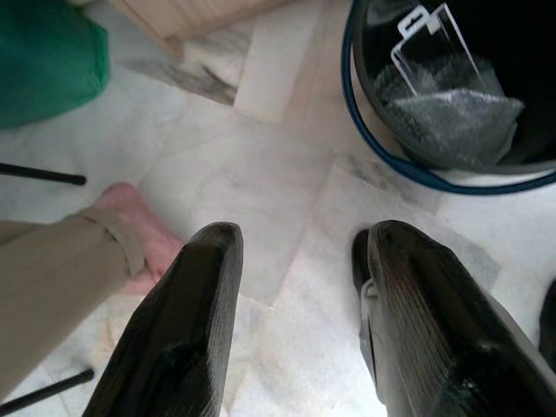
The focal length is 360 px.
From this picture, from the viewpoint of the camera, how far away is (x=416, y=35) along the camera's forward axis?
508mm

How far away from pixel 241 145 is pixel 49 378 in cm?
62.5

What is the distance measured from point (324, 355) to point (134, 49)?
76.3 cm

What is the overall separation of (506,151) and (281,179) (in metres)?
0.363

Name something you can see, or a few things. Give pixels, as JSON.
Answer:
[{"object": "crumpled clear bag", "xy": [451, 122]}, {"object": "bin", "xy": [433, 95]}]

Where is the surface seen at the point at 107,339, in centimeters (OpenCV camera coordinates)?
(-34.9, 26.9, 71.0)

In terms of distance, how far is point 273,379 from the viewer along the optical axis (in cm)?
61.7

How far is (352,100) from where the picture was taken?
44.2 cm

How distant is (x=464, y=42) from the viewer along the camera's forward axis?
0.527 meters

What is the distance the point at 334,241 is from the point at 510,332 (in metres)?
0.578

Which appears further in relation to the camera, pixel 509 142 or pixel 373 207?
pixel 373 207

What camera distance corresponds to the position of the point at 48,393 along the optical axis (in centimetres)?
68.2

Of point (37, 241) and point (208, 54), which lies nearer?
point (37, 241)

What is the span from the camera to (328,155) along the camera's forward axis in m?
0.658

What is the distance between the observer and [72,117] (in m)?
0.838

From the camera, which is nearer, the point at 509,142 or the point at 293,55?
the point at 509,142

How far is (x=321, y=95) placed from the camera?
67.3 cm

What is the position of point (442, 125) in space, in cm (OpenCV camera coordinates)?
(22.3, -11.1, 48.3)
